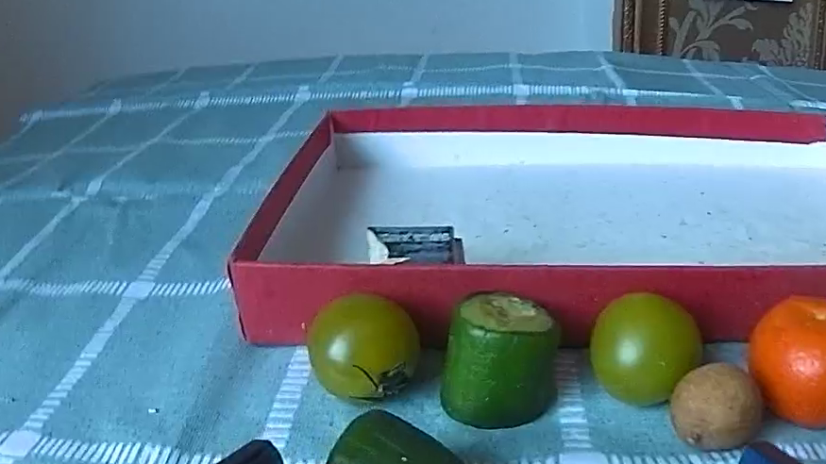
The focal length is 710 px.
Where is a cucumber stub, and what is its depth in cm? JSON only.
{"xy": [503, 340], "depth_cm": 19.7}
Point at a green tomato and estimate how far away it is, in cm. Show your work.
Position in the image: (645, 340)
Opposite edges: (604, 388), (679, 305)
Span in pixels = √((679 - 604)² + (388 - 305)²) = 112 px
True span ≈ 3.3 cm
Distance = focal length · true span / span in pixels = 710 · 3.3 / 112 = 20.9 cm
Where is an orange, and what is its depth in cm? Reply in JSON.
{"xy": [813, 354], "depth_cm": 19.1}
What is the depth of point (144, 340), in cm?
23.9
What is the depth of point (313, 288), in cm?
22.2
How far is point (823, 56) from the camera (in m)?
1.003
